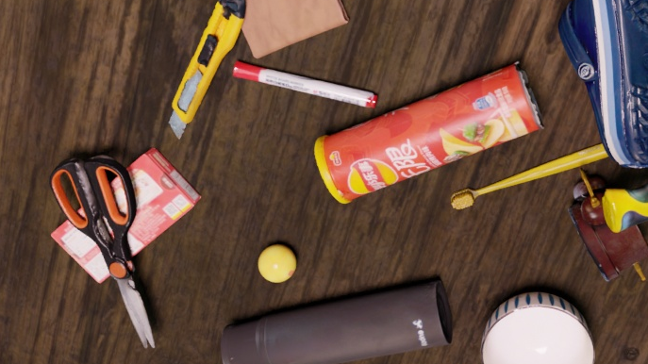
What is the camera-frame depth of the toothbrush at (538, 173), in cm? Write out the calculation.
Edge pixels: (450, 203), (604, 149)
True size parallel to the image plane ≈ 16.5 cm
Size in pixels = √((604 - 450)² + (203 - 149)²) = 163 px
Focal length ≈ 870 px
Depth = focal length × true size / size in pixels = 870 × 16.5 / 163 = 88.1 cm
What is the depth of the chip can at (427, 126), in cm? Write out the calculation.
Edge pixels: (320, 176), (532, 95)
True size parallel to the image plane ≈ 22.1 cm
Size in pixels = √((532 - 320)² + (176 - 95)²) = 227 px
Depth = focal length × true size / size in pixels = 870 × 22.1 / 227 = 84.7 cm
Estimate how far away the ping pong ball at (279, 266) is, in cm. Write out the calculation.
Edge pixels: (277, 243), (277, 283)
True size parallel to the image plane ≈ 4.3 cm
Size in pixels = 283 - 243 = 40 px
Depth = focal length × true size / size in pixels = 870 × 4.3 / 40 = 93.5 cm
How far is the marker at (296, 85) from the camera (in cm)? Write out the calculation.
Edge pixels: (233, 68), (377, 102)
True size parallel to the image plane ≈ 14.7 cm
Size in pixels = √((377 - 233)² + (102 - 68)²) = 148 px
Depth = focal length × true size / size in pixels = 870 × 14.7 / 148 = 86.4 cm
